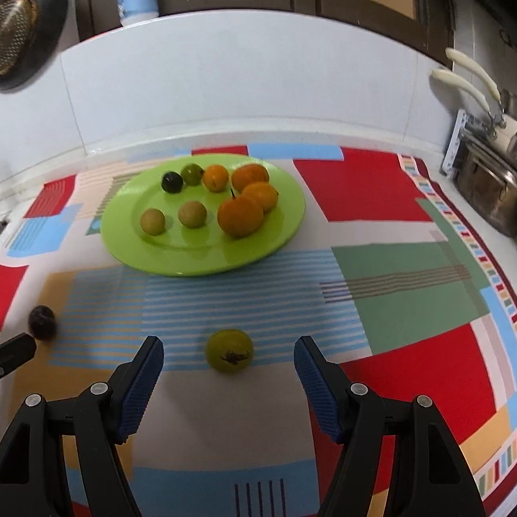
Ignore everything else; how wide is the green fruit near (228, 348)? Reply in plain English.
=> It's about 2.8 cm across.
Is it the big green plate near (181, 250) or the green fruit near (228, 348) that's farther from the camera? Reply in plain English.
=> The big green plate is further away.
If you stretched a string from the big green plate near (181, 250) straight to the green fruit near (228, 348), how long would it be? Reply in plain English.
=> Roughly 10.8 cm.
